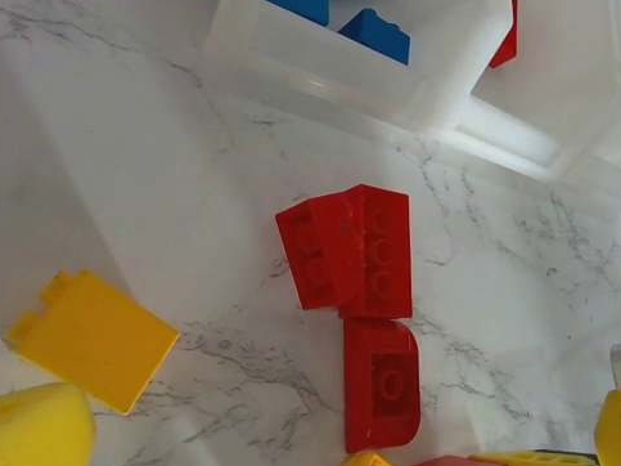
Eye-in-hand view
When the yellow lego at (97, 340) and the red lego at (382, 385) are compared by distance to the fingertips, the closer is the yellow lego.
